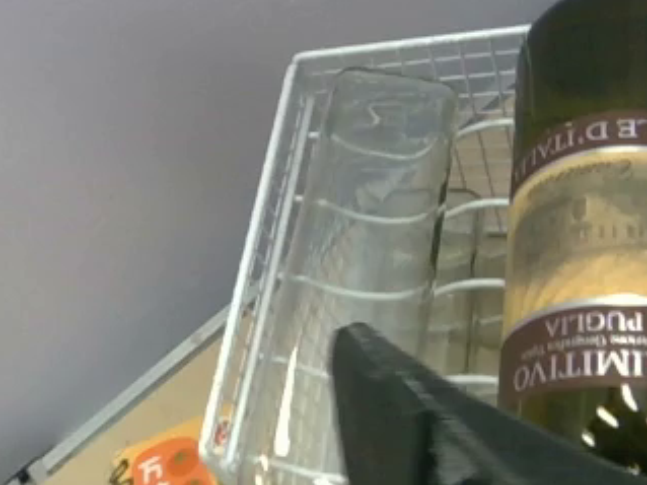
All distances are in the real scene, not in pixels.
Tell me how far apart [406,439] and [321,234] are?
28.5 centimetres

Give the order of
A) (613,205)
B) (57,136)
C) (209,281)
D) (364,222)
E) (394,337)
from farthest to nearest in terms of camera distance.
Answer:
(209,281)
(57,136)
(364,222)
(394,337)
(613,205)

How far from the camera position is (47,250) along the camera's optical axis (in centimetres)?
47.7

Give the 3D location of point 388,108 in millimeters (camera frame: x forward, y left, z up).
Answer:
(403, -26, 59)

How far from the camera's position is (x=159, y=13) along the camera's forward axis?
0.442m

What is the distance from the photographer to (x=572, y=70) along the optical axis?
343 mm

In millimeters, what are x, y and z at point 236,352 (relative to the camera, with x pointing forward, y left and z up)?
(373, 38, -46)

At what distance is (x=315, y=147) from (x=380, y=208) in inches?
1.67

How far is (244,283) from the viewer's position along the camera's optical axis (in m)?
0.356

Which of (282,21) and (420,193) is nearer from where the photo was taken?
(420,193)

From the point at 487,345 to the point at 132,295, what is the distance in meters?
0.259

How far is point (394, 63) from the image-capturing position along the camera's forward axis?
408 mm

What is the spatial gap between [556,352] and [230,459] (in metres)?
0.126

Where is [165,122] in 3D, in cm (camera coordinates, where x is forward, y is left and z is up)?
(48.2, 8.9, 6.6)

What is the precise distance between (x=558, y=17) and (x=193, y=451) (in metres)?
0.282

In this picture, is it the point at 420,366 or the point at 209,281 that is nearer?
the point at 420,366

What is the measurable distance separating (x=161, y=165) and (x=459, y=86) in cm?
17.9

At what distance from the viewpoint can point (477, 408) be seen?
0.359 ft

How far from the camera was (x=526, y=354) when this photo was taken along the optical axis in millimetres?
289

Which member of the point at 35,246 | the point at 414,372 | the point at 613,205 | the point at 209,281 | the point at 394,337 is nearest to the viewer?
the point at 414,372

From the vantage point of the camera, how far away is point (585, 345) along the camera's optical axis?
0.275 m

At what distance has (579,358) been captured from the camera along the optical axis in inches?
10.80

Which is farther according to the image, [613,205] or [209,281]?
[209,281]
